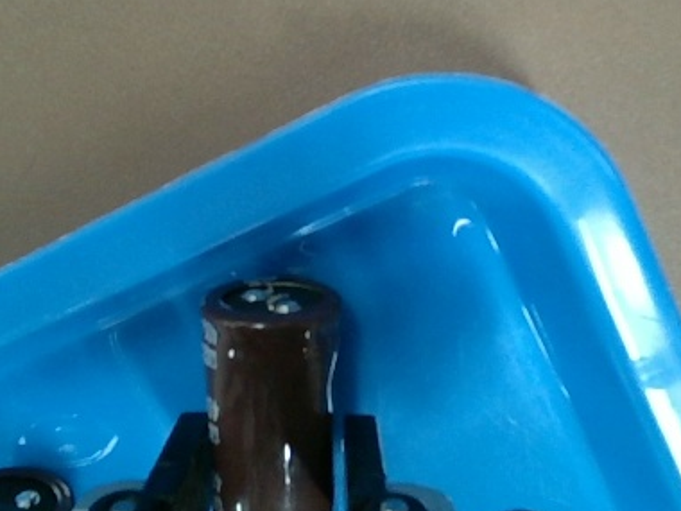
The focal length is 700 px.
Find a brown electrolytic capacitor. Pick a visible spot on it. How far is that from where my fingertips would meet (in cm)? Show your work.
Where the fingertips would meet: pixel (275, 478), depth ≈ 16.4 cm
Brown electrolytic capacitor: pixel (269, 431), depth ≈ 13.8 cm
Ahead = object depth - fingertip depth = 13.8 - 16.4 = -2.6 cm
Right of the fingertips ≈ 0.0 cm
Down from the fingertips ≈ -2.0 cm
Straight-line distance = √(ahead² + right² + down²) = √((-2.6)² + 0.0² + (-2.0)²) = 3.3 cm
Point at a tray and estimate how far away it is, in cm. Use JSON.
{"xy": [601, 226], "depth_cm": 12.1}
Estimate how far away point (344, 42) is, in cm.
14.9
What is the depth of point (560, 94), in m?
0.146
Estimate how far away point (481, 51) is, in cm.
14.6
